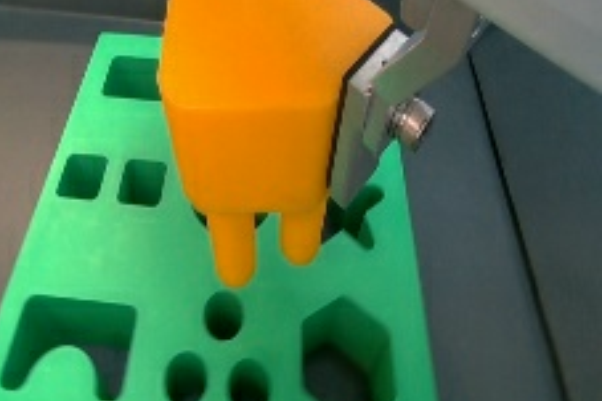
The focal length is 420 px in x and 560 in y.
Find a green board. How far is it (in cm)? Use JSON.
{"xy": [118, 349], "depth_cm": 25.9}
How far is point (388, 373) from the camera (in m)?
0.22
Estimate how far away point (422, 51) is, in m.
0.09
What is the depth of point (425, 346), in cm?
21.9
